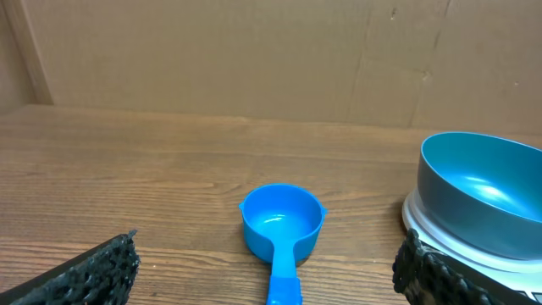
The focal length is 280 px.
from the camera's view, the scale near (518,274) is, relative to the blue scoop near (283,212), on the right.
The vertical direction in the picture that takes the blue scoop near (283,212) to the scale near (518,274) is down.
